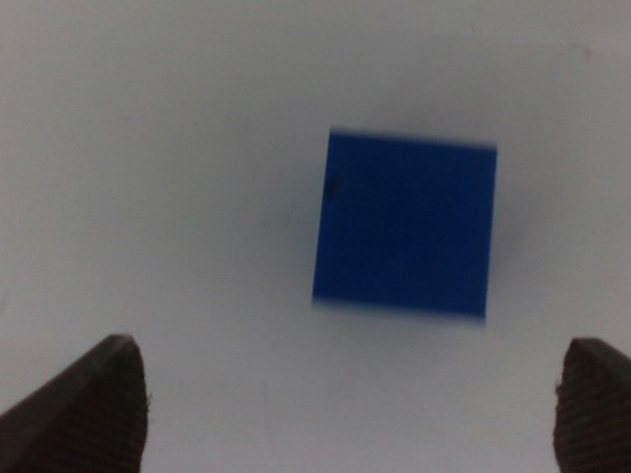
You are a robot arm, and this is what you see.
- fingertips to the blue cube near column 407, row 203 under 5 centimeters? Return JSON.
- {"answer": false}
